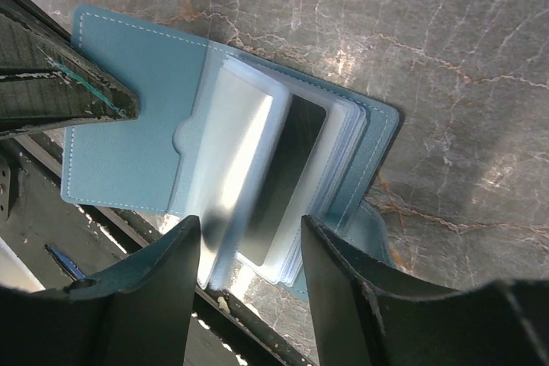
The black credit card seen at (287, 174) is located 3 centimetres from the end effector's fingertips.
